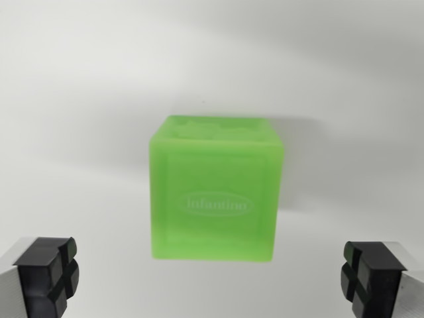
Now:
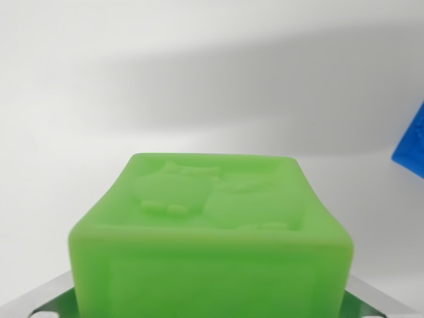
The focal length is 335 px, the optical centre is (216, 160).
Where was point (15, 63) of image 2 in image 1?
[317, 75]
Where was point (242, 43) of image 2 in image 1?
out of view
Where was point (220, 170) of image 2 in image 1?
moved
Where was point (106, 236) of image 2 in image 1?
moved
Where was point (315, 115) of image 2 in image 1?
out of view
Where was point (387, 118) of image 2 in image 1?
out of view
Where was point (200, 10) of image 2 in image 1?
out of view
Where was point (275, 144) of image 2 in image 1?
out of view
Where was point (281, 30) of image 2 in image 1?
out of view
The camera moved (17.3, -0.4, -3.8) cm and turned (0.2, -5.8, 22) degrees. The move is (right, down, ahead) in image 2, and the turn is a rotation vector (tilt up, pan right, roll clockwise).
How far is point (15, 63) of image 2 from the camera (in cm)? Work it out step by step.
Match in image 1: (317, 75)
Lens distortion: small
With the camera's turn undone = (317, 75) rotated by (-0.2, 5.8, -22) degrees = (313, 34)
Disparity in x = 313 − 15 = 298 px
Pixels from centre = 313 − 216 = 97 px
Depth = (focal length × move right − pixels from centre × move ahead) / disparity = (335 × 17.3 − 97 × (-3.8)) / 298 = (5795.5 − (-368.6)) / 298 = 6164.1 / 298 = 20.7 cm
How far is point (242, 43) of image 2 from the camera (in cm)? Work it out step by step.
Match in image 1: out of view, so can't triangulate
Depth by eye ≈ 20.4 cm
